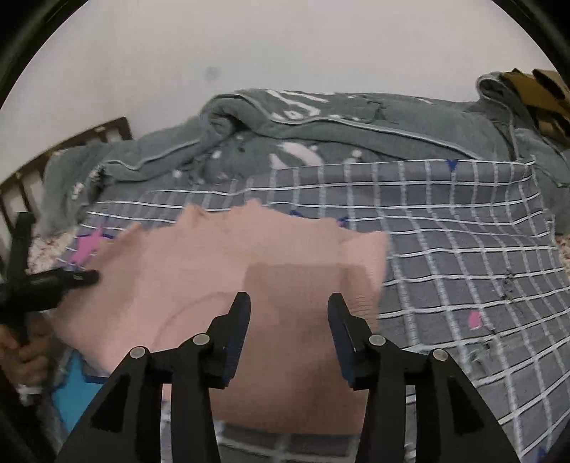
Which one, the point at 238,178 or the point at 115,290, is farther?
the point at 238,178

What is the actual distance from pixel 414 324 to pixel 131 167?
638 millimetres

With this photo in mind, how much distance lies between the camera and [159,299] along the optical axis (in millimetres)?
192

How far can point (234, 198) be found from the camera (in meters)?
0.377

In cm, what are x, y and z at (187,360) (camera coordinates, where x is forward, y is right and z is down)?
(6.3, -3.5, 4.1)

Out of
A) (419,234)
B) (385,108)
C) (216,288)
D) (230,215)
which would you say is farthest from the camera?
(385,108)

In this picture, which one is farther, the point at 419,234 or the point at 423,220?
the point at 423,220

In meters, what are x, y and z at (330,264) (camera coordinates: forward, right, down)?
(0.192, 0.037, 0.019)

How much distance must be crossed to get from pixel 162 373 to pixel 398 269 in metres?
0.215

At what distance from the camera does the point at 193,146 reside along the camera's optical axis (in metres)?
0.416

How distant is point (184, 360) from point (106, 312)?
0.210m

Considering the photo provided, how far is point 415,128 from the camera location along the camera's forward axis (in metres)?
0.299

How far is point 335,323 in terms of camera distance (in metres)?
0.096

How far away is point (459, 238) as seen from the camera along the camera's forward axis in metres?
0.219

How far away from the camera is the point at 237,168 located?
1.278 ft

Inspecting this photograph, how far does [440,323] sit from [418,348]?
3.4cm

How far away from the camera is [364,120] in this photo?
33.3cm

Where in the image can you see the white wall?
(285,46)

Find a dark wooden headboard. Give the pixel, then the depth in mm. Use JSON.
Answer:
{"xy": [123, 128], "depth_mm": 821}
